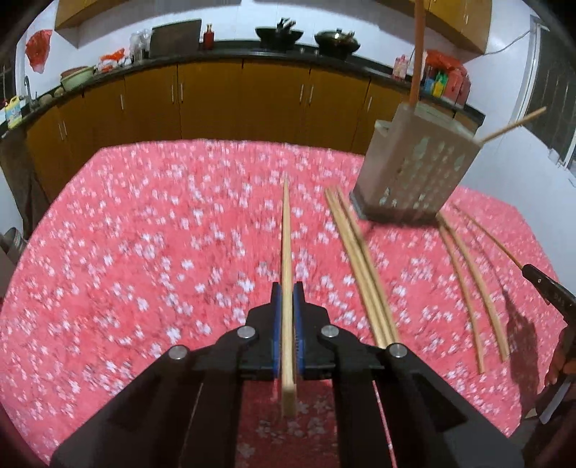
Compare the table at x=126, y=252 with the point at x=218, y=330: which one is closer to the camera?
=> That would be the point at x=218, y=330.
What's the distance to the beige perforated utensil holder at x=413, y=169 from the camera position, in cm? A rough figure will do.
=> 20 cm.
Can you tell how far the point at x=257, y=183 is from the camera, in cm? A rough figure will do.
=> Close to 27 cm.
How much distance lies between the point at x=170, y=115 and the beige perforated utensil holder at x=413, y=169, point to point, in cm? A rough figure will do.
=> I get 138 cm.
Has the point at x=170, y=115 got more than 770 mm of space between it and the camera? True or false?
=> True
